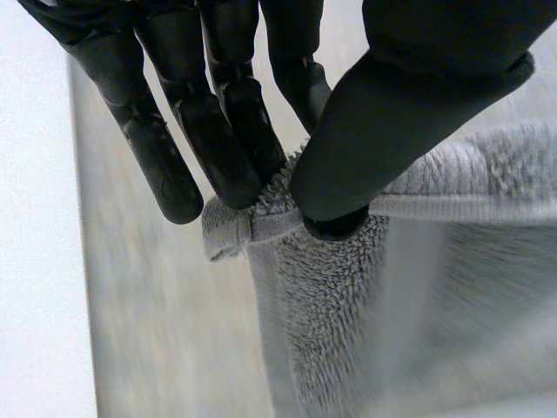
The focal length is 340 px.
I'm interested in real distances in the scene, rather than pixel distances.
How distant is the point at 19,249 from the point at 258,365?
38.5cm

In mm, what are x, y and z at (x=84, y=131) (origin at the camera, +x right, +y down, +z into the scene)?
(-340, -142, 593)

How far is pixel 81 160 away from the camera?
59.1 centimetres

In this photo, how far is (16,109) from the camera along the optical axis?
45.7 centimetres

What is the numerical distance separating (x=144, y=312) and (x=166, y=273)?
0.073 m

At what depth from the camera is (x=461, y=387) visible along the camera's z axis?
0.581 metres

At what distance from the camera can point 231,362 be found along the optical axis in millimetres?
566

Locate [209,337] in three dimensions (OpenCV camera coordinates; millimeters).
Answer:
(-117, 210, 569)

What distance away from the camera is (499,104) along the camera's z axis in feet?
2.124

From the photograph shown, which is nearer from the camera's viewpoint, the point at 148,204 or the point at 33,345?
the point at 33,345

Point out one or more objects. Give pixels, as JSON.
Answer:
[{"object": "towel", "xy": [287, 218]}]

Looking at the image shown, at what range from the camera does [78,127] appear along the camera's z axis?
1.955 ft

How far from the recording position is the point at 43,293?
0.449 meters

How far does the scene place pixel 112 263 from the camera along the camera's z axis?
22.61 inches

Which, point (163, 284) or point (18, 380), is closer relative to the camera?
point (18, 380)

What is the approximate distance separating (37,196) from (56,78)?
0.719 ft

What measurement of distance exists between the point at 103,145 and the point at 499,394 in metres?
0.813

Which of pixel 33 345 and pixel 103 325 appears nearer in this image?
pixel 33 345
